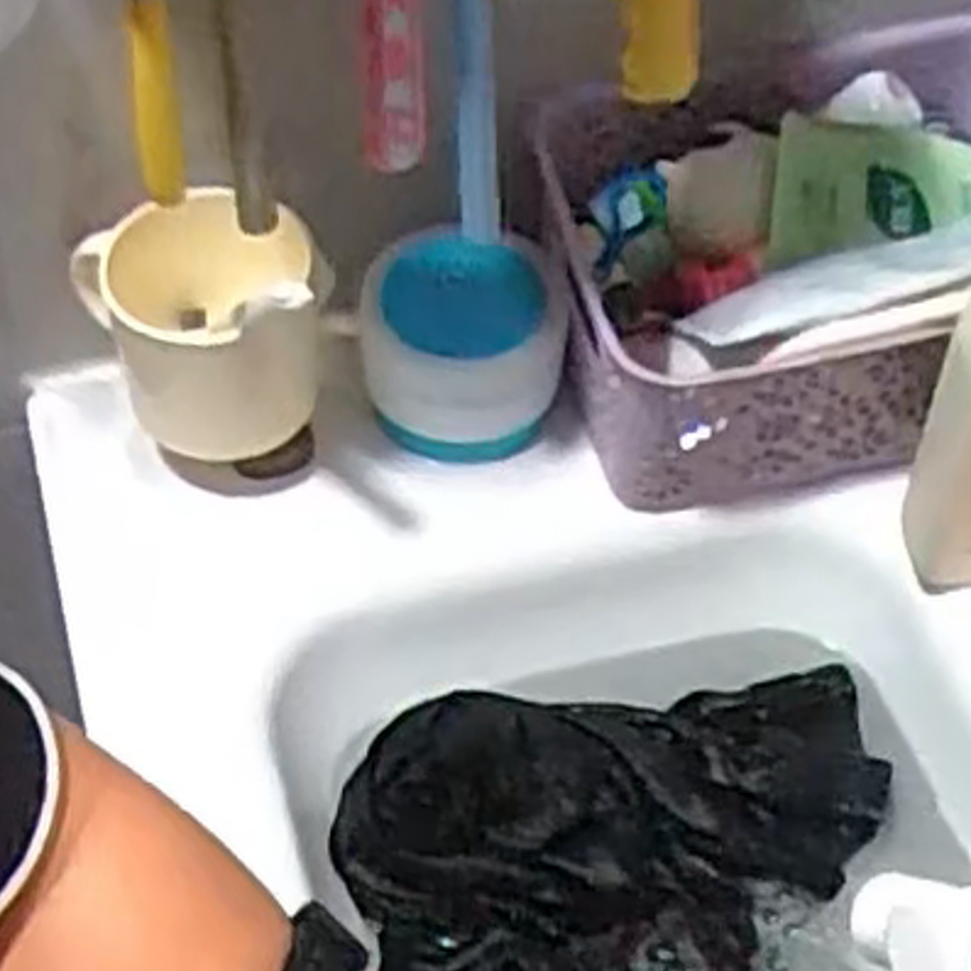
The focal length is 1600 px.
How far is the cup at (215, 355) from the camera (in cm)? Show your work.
Edges: (203, 187), (203, 483)
Physical size ≈ 12.8 cm
Size in pixels = 483 - 187 = 296 px
Distance = focal length · physical size / size in pixels = 1600 · 12.8 / 296 = 69.2 cm
